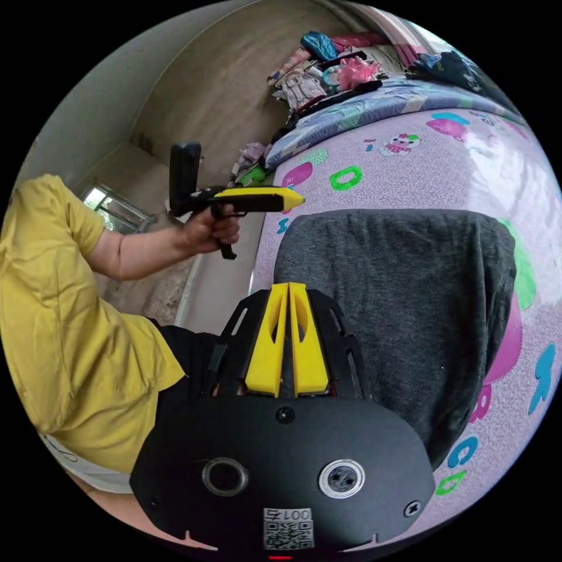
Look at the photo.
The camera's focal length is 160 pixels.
Prompt: dist pixel (285, 175) to pixel (263, 171)? I need it in feet. Tell me briefly.
Response: I get 8.3 ft.

Prompt: How much distance separates the camera from pixel (243, 143)? I need it in feet. Tell me briefly.
Response: I'd say 7.4 ft.

Prompt: which of pixel (285, 175) and pixel (182, 302) does the camera see from farther away
Tell me briefly.
Response: Pixel (182, 302) is more distant.

Prompt: Could you estimate how far pixel (430, 281) is from the camera? I need it in feet. Tell me briefly.
Response: Somewhere near 0.5 ft.

Prompt: Work out how far pixel (263, 171) is from the camera's viewpoint. I need it in feet. Tell me briefly.
Response: Depth: 8.2 ft.

Prompt: Does pixel (189, 288) lie beyond 4 ft of the camera?
Response: yes

Prompt: What's the distance from my viewpoint to pixel (314, 228)? I need it in feet. Tell me briefly.
Response: The depth is 1.0 ft.

